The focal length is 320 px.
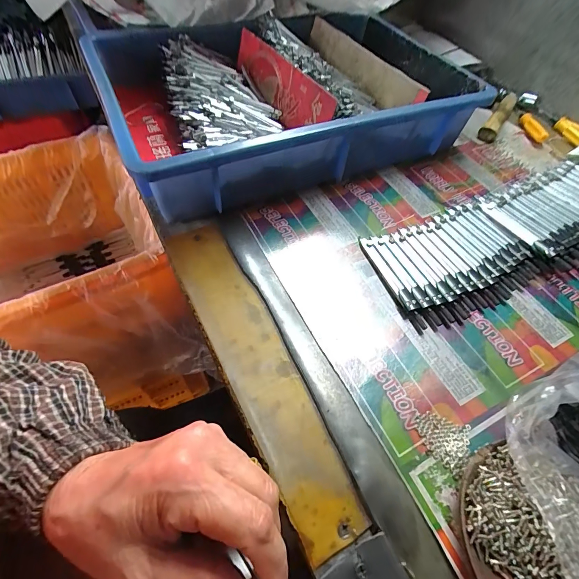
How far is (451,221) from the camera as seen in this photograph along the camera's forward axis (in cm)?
36.3

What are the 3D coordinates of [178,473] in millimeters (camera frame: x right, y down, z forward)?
(-47, 78, 136)

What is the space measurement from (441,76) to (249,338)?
43.6 cm

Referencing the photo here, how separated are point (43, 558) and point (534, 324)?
40.8 centimetres

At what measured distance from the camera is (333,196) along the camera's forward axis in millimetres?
380

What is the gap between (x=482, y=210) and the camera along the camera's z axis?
1.227 ft

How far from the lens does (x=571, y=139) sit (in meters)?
0.484

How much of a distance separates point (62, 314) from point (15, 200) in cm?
31.8

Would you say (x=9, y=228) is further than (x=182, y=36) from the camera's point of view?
Yes

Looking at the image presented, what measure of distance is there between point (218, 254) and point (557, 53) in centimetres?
58.3

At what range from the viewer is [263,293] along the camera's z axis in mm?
292

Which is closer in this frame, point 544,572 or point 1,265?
point 544,572

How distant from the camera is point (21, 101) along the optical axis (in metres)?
0.691

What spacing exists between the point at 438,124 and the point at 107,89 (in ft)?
1.186

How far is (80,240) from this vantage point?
0.731 m

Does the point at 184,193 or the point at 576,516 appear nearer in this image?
the point at 576,516

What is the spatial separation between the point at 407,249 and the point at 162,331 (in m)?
0.433

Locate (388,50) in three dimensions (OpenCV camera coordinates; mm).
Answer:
(148, -355, 487)

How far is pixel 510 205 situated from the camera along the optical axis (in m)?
0.376

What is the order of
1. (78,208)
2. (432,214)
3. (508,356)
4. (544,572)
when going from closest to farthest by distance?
(544,572), (508,356), (432,214), (78,208)

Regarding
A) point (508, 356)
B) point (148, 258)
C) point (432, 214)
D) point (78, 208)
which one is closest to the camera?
point (508, 356)

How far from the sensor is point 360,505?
0.683 ft

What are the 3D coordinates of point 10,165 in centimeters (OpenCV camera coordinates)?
(-48.9, -21.6, 57.1)
